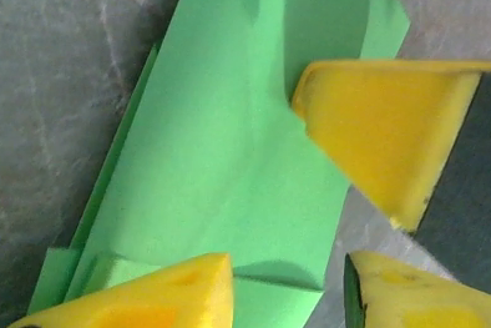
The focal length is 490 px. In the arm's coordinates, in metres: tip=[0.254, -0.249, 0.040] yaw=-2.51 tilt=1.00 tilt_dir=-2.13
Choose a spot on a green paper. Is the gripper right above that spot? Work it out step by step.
Green paper: pixel (219, 171)
Spot straight below the gripper: (190, 244)
Offset right in the image ≈ 0.009 m
Offset up in the image ≈ 0.016 m
Image right, in the arm's axes = (cos(yaw), sin(yaw)) = (cos(-2.51), sin(-2.51)) = (-0.807, -0.590)
Image up, in the arm's axes = (-sin(yaw), cos(yaw)) = (0.590, -0.807)
Move = offset right × image right + offset up × image up = 0.009 × (-0.807, -0.590) + 0.016 × (0.590, -0.807) = (0.002, -0.018) m
New position = tip + move = (0.254, -0.249) + (0.002, -0.018) = (0.256, -0.267) m
Length of the move = √(0.002² + (-0.018)²) = 0.018 m
Lined up (within 0.02 m)? 0.018 < 0.02, so yes
